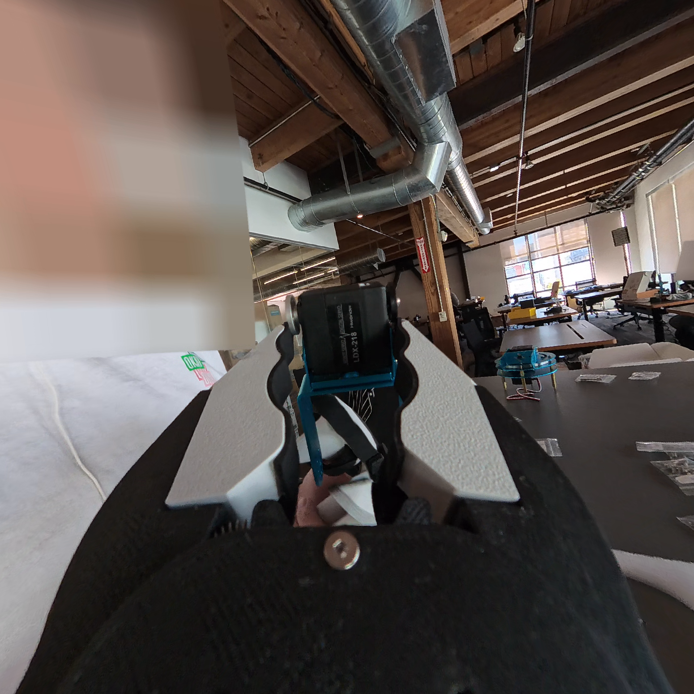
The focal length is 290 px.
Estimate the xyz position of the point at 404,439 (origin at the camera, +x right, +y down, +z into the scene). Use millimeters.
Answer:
(15, 24, 75)

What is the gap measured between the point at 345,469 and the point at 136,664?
0.205m

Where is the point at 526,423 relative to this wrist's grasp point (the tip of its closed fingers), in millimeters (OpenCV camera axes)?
(322, 150, 367)

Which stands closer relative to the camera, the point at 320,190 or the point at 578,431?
the point at 578,431

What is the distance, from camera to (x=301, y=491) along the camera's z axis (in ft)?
0.793

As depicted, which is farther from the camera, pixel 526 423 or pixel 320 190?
pixel 320 190

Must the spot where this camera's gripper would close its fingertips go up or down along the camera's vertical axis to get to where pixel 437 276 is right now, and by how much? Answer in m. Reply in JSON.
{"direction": "up", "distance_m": 0.901}

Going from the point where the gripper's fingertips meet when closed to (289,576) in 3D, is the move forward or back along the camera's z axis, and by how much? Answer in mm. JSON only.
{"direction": "back", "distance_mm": 106}

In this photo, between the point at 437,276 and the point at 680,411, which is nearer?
the point at 680,411

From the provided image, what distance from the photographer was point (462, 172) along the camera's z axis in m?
3.736

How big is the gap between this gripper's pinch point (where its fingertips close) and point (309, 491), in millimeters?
160

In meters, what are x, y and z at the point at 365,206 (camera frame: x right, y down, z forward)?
(0.210, -1.556, 3.226)

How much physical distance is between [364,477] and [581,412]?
19.41 inches

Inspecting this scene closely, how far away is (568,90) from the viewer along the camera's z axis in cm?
343.1

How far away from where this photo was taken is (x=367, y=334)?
13.7 centimetres

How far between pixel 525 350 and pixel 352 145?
393.2cm

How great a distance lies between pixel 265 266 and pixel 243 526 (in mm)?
5084

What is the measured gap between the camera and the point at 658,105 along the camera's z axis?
391.4 centimetres

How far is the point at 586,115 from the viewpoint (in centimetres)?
390.4

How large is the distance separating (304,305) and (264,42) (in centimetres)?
226.9

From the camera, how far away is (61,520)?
19.6 cm

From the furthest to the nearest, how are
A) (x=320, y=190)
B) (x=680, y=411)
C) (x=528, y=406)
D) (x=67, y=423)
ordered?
1. (x=320, y=190)
2. (x=528, y=406)
3. (x=680, y=411)
4. (x=67, y=423)

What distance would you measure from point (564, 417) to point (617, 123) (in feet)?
19.685

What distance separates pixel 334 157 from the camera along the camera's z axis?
387.4cm

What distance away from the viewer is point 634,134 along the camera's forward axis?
479.8cm

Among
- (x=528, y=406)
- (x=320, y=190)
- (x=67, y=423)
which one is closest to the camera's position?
(x=67, y=423)

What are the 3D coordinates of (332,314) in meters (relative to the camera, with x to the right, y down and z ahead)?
(-0.007, -0.015, 0.134)
